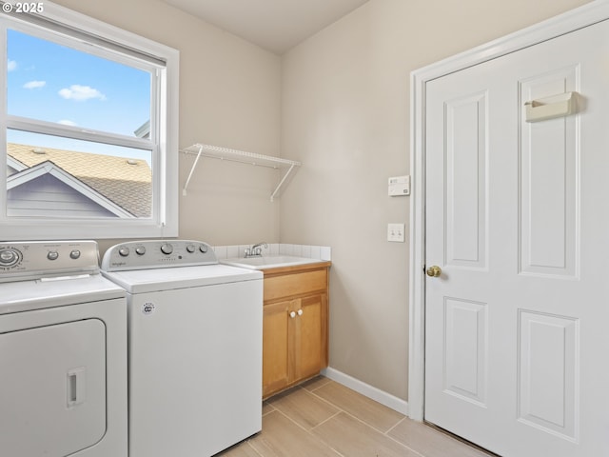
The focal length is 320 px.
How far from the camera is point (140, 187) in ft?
7.27

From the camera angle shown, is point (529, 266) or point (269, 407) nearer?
point (529, 266)

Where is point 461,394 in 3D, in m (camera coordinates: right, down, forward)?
(0.86, 0.90, 1.74)

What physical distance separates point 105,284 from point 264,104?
1.99 meters

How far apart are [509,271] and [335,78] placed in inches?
69.8

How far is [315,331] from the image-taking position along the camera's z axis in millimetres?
2363

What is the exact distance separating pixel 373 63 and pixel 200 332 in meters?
1.99

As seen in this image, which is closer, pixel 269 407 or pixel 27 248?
pixel 27 248

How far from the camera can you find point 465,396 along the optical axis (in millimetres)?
1725

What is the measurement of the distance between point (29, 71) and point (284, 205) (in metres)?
1.87

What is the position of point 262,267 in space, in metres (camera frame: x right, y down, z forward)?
(-0.27, 0.25, 2.04)

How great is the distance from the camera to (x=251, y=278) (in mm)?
1767

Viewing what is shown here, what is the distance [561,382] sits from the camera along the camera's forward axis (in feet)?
4.66

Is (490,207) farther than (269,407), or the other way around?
(269,407)

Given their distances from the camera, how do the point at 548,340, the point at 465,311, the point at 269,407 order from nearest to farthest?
the point at 548,340 < the point at 465,311 < the point at 269,407

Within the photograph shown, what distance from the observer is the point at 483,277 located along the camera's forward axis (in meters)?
1.66

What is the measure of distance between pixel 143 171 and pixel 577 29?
97.9 inches

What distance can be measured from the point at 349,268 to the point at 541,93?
147cm

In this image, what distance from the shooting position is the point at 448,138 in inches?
70.6

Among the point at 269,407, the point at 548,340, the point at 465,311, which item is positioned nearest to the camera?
the point at 548,340

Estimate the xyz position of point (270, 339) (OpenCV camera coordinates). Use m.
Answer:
(-0.22, 0.72, 2.07)

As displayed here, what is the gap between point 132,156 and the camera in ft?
7.15

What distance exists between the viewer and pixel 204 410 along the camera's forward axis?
157cm
